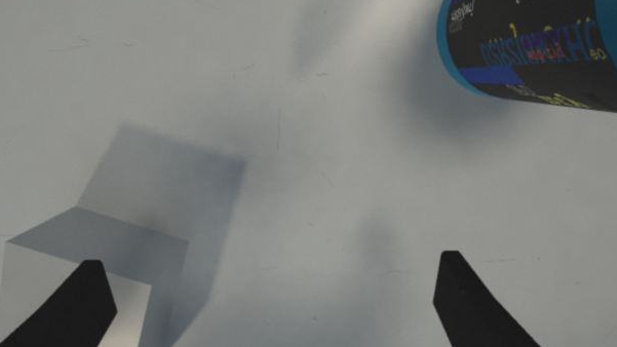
Input: Let me know the depth of the block located at 127,265. Answer in cm. Just the number.
Output: 16.4
Input: Depth estimate for the spot at pixel 175,300, please. Answer in cm. Just the number.
Output: 20.8
Input: Could you figure out which of the spot at pixel 17,56 and the spot at pixel 452,31 is farther away?
Output: spot at pixel 17,56
Input: What's the depth of the spot at pixel 326,116 in this frame in cm? Just the number.
Output: 17.9
